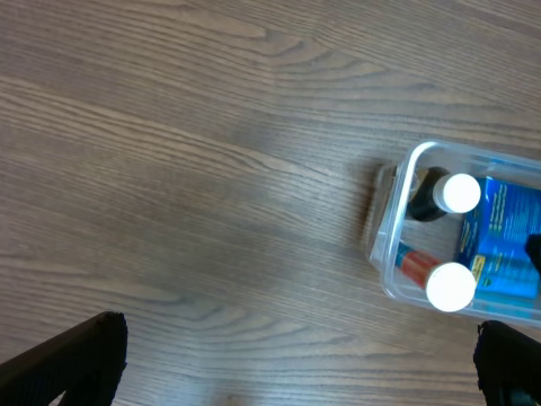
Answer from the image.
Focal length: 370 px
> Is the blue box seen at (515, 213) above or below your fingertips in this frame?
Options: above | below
above
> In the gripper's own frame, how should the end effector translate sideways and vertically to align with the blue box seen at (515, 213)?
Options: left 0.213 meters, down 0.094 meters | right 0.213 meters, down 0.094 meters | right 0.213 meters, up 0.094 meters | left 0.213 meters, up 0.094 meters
right 0.213 meters, down 0.094 meters
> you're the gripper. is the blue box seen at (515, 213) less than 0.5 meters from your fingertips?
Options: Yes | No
Yes
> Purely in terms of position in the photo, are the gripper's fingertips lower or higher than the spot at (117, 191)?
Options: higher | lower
lower
